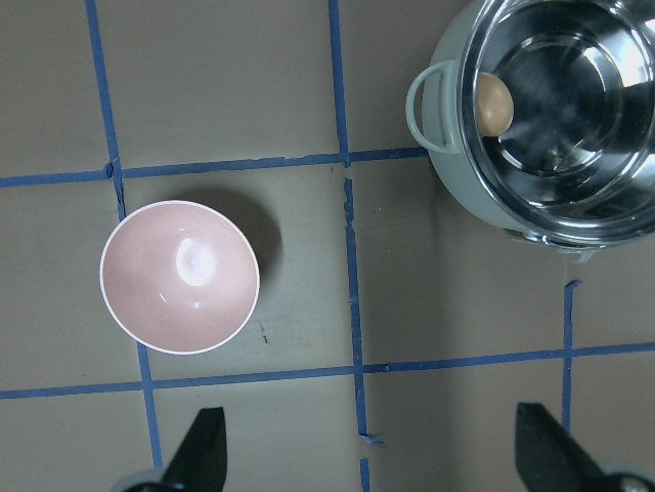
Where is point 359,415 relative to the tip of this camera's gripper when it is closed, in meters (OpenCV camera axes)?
(0.020, 0.139, 0.389)

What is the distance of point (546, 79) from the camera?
17.78 inches

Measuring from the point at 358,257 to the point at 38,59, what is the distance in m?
0.38

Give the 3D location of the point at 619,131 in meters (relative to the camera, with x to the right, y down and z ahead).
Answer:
(0.276, -0.109, 0.453)

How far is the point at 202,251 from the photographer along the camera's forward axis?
0.51 metres

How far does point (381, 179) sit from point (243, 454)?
356 mm

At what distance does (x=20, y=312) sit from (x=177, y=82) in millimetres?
305

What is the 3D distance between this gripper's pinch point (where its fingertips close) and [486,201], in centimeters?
27.6

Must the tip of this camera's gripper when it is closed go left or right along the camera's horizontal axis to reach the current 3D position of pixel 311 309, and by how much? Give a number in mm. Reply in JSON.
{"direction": "left", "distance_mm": 34}

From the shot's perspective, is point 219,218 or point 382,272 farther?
point 382,272

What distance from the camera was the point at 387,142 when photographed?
19.49 inches

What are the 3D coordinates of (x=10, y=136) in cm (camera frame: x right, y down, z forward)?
(-33.1, -11.1, 48.5)

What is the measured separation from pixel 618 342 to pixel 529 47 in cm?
34.3

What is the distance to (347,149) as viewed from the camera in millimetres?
495

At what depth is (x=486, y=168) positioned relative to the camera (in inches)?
14.71

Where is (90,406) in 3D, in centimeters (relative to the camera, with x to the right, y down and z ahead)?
(-27.6, 18.4, 54.0)

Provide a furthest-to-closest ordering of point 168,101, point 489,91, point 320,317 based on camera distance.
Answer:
point 320,317
point 168,101
point 489,91

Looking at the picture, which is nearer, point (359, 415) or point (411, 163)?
point (411, 163)

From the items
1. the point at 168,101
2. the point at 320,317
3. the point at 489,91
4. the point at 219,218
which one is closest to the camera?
the point at 489,91

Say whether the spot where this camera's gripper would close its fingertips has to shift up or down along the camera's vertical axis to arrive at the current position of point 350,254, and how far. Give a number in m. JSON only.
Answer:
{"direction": "up", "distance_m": 0.048}

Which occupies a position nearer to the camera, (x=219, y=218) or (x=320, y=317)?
(x=219, y=218)

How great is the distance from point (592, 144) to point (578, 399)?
295mm

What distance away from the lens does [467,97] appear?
365mm

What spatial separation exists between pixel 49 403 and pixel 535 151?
1.945 ft

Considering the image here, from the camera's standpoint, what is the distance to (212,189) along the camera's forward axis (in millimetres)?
500

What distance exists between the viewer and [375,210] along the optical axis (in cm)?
50.8

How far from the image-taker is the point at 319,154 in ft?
1.62
